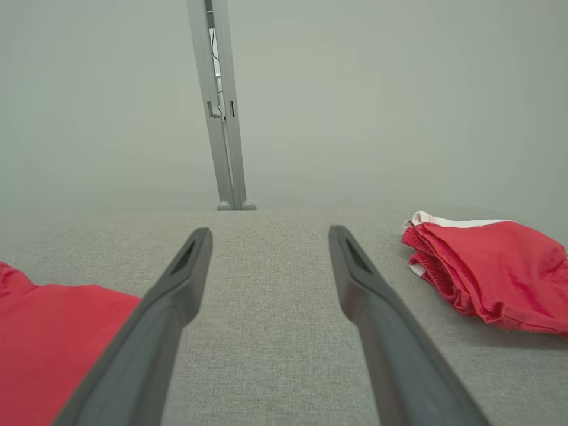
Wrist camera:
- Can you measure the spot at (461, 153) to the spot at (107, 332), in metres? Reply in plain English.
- The distance of the spot at (461, 153) from the spot at (107, 332) is about 0.774 m.
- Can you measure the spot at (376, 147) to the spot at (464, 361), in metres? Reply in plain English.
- The distance of the spot at (376, 147) from the spot at (464, 361) is about 0.544 m.
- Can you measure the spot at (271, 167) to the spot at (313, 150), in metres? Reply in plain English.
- The distance of the spot at (271, 167) from the spot at (313, 150) is about 0.112 m.
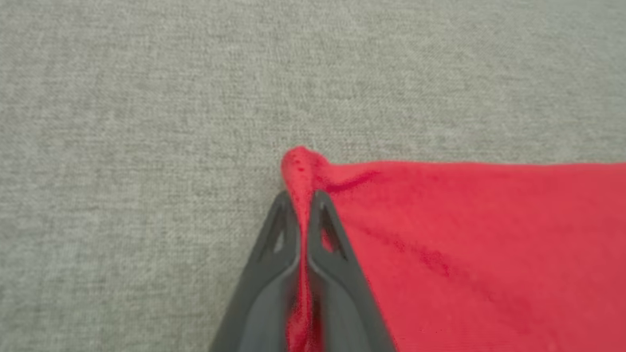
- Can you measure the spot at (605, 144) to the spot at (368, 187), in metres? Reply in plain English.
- The distance of the spot at (605, 144) from the spot at (368, 187) is about 0.095 m.
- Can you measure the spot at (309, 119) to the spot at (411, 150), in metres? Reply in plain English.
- The distance of the spot at (309, 119) from the spot at (411, 150) is about 0.034 m.
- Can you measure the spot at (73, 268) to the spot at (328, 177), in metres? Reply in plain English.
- The distance of the spot at (73, 268) from the spot at (328, 177) is about 0.070 m.
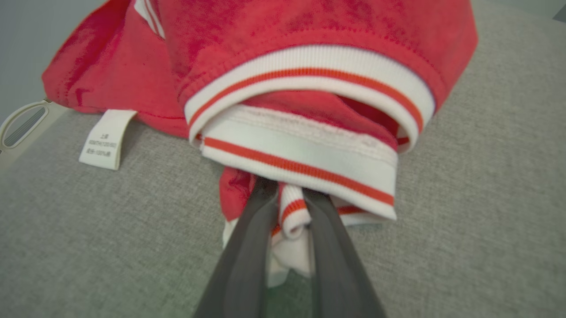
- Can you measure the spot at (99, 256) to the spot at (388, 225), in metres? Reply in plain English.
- The distance of the spot at (99, 256) from the spot at (388, 225) is about 0.122 m.
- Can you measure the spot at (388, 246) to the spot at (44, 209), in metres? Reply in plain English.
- The distance of the spot at (388, 246) from the spot at (44, 209) is about 0.161 m.
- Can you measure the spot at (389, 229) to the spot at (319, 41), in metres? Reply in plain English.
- The distance of the spot at (389, 229) from the spot at (319, 41) is about 0.076 m.
